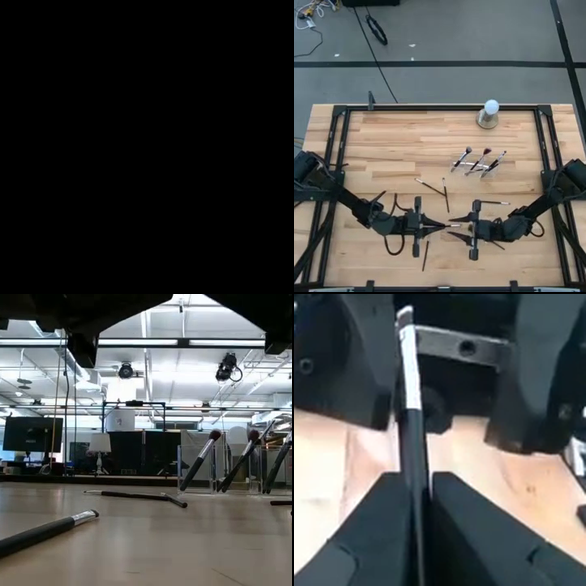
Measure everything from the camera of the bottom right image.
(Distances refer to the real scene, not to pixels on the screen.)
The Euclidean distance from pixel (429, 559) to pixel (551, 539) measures 12.6 inches.
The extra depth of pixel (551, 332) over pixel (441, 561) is 3.4 inches.
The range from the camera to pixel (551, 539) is 15.8 inches.
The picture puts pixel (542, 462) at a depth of 19.8 inches.
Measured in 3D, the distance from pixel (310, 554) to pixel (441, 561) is 10.8 inches.
